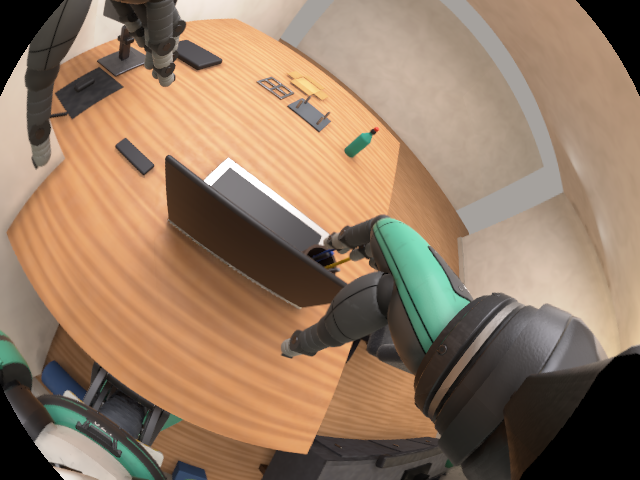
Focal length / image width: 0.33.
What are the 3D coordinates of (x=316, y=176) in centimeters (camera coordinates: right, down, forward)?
(-1.5, -26.4, 85.2)

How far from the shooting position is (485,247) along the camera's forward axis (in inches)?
127.71

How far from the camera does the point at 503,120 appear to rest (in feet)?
8.454

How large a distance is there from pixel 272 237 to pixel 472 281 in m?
4.064

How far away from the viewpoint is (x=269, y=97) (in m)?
0.870

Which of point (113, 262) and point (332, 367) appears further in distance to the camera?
point (332, 367)

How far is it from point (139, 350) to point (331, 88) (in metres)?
1.792

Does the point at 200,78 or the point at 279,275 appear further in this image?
the point at 200,78

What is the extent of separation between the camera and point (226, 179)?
588 millimetres

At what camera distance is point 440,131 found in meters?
3.464

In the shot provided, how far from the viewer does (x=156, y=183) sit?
1.535 ft

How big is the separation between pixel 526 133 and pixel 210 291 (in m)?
5.453

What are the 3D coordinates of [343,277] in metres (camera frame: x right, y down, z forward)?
(0.085, 0.135, 0.752)

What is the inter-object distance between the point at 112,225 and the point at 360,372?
183.1cm

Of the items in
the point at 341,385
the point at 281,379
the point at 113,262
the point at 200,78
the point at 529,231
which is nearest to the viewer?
the point at 113,262

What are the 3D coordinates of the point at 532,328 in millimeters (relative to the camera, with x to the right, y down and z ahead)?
(57, 24, 32)

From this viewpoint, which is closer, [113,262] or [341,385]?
[113,262]

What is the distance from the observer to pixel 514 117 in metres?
2.388

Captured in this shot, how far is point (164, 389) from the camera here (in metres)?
0.316

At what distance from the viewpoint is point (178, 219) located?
0.422 m

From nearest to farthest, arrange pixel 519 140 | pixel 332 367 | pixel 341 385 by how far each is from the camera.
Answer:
pixel 332 367
pixel 341 385
pixel 519 140

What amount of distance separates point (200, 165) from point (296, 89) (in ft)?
2.766

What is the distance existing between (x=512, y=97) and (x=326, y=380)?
5.075 metres
